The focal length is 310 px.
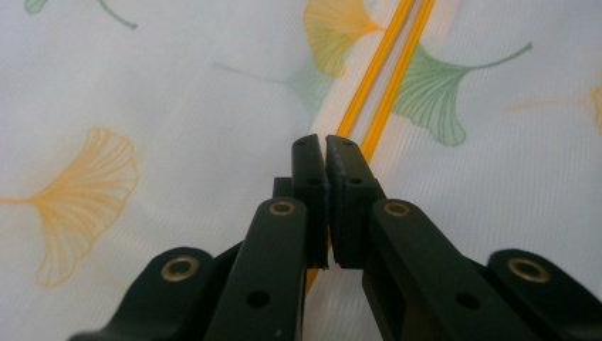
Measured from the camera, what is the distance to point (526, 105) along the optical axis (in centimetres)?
12.0

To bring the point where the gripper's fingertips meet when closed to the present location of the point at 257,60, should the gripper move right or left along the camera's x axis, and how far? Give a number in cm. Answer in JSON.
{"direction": "left", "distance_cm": 2.8}

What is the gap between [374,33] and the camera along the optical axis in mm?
132

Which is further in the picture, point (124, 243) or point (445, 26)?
point (445, 26)

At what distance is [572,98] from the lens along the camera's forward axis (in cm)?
12.1

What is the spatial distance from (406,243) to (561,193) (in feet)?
0.278

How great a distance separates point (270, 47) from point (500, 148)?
9.9 cm

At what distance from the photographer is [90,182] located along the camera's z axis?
11.4 cm

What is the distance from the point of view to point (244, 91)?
0.408 feet

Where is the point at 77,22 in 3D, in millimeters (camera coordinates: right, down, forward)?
(-101, -67, 138)

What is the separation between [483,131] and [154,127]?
0.417ft

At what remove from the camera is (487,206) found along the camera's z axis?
0.353 ft

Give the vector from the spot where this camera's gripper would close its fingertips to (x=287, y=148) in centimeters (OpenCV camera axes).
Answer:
(-1.5, -1.0, 0.5)

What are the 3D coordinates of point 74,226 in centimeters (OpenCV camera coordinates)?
(-8.1, 2.0, 10.9)

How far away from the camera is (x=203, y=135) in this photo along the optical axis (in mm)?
119

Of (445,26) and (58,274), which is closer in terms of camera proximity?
(58,274)

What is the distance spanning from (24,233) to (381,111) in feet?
0.453

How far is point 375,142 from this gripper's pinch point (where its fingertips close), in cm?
2.2

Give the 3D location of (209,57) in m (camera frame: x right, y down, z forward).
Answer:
(-0.039, -0.048, 0.130)

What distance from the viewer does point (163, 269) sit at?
0.197 feet

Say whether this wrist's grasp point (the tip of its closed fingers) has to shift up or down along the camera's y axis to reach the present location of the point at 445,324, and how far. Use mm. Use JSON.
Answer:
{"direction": "down", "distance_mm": 21}

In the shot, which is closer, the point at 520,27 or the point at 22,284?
the point at 22,284

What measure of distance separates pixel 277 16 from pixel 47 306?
0.456 feet

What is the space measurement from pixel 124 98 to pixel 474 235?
0.469ft

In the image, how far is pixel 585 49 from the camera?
0.128m
